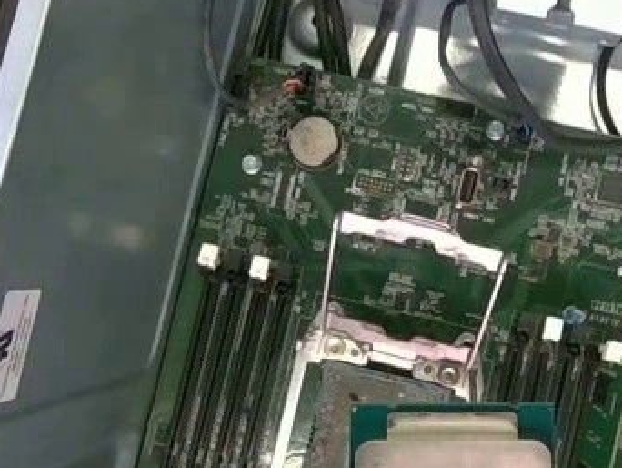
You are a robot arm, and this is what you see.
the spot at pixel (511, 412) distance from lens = 16 cm
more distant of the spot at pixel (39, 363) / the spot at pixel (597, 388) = the spot at pixel (597, 388)
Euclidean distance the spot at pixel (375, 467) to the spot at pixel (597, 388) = 15 cm
